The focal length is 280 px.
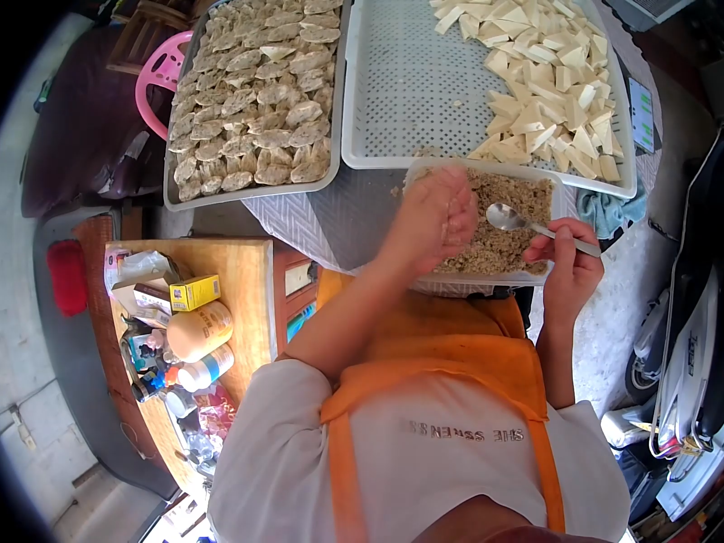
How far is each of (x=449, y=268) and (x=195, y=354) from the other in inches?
20.47

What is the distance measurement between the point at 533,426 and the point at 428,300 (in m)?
0.26

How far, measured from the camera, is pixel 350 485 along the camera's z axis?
14.7cm

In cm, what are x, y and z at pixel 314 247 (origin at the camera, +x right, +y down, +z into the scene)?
(-7.2, -3.6, 41.7)

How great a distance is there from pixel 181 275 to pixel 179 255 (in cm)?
12.5

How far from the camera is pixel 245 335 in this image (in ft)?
2.05

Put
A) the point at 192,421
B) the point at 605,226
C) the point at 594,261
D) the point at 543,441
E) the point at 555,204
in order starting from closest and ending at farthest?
the point at 543,441, the point at 594,261, the point at 555,204, the point at 605,226, the point at 192,421

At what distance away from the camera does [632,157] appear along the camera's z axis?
255mm

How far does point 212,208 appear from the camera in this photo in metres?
1.27

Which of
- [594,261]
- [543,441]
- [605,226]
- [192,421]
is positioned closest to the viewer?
[543,441]

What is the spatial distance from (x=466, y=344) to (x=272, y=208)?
33.9cm

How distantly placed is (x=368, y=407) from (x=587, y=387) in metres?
1.52

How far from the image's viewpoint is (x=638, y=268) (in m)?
0.86

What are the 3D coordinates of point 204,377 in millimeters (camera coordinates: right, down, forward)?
(-359, 225, 514)

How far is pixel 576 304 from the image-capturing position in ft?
0.73

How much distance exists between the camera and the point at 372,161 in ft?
1.13

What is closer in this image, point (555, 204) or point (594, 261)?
point (594, 261)

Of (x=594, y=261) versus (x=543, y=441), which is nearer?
(x=543, y=441)

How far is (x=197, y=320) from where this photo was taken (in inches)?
19.58

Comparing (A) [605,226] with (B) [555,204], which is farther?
(A) [605,226]

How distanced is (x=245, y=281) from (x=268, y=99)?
1.309 ft

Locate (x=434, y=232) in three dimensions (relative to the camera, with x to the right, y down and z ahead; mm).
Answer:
(63, -35, 237)

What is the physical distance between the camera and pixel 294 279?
847 millimetres
